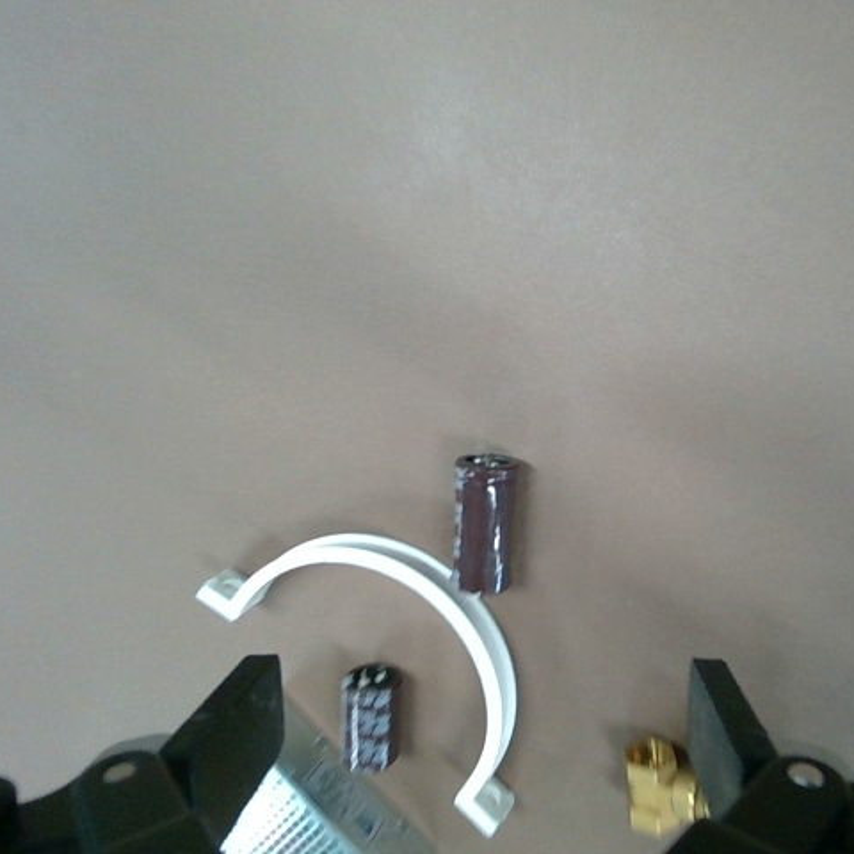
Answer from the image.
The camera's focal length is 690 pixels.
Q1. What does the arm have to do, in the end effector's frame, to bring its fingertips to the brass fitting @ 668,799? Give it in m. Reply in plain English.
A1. The fingertips will meet the brass fitting @ 668,799 after a gripper-frame move of 0.075m to the right, 0.120m down and 0.143m forward.

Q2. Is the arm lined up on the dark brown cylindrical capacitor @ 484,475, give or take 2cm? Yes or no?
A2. No

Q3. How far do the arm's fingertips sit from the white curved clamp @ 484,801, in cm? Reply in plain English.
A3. The white curved clamp @ 484,801 lies roughly 22.2cm from the fingertips.

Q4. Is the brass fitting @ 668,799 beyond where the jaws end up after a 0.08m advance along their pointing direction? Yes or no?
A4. Yes

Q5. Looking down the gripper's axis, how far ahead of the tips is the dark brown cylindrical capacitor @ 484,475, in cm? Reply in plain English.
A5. The forward distance from the fingertips along the gripper's pointing direction to the dark brown cylindrical capacitor @ 484,475 is 15.0cm.

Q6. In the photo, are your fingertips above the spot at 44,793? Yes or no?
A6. Yes.

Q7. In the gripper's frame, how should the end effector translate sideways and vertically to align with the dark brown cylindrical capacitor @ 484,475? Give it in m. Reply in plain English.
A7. The sideways and vertical offset from the gripper's axis to the dark brown cylindrical capacitor @ 484,475 is 0.010m to the left and 0.031m up.

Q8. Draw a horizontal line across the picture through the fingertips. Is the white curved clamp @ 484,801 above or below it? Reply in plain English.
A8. The white curved clamp @ 484,801 appears below the fingertips in the picture.

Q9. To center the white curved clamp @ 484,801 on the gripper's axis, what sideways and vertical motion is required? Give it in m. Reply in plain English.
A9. Aligning the claw with the white curved clamp @ 484,801 in the gripper's own frame takes 0.012m to the left and 0.140m down.

